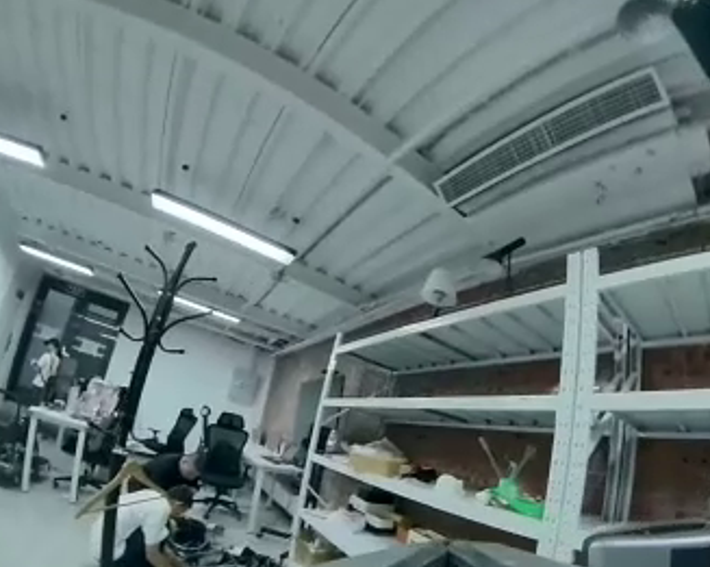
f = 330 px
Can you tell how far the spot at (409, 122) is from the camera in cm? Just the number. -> 192
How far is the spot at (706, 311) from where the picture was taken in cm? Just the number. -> 80
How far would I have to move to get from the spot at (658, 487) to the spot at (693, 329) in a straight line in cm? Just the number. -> 72
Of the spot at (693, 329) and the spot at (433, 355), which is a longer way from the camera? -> spot at (433, 355)
